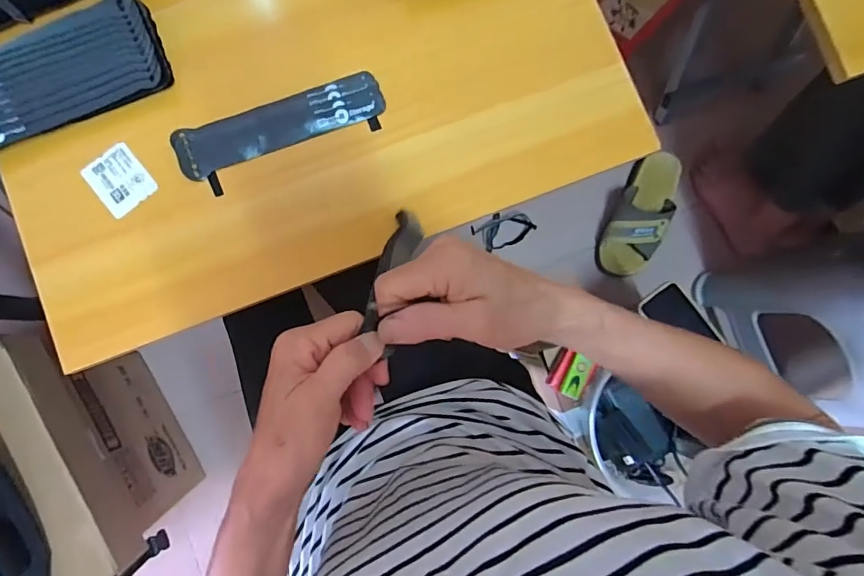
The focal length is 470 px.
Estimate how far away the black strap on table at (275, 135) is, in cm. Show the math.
Opposite edges: (180, 169), (385, 104)
Real size ≈ 20.3 cm
Apparent size = √((385 − 180)² + (169 − 104)²) = 215 px
Distance from the camera = focal length × real size / apparent size = 470 × 20.3 / 215 = 44.4 cm
